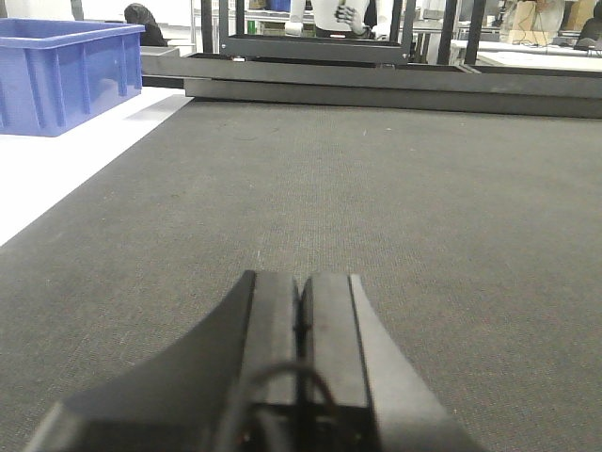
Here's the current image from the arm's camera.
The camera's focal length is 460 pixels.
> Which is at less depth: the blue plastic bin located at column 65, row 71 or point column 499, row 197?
point column 499, row 197
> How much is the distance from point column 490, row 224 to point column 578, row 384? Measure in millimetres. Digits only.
230
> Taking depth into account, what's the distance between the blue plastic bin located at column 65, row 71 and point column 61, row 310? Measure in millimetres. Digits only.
616
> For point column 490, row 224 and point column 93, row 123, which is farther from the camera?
point column 93, row 123
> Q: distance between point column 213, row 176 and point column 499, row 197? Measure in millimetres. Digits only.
357
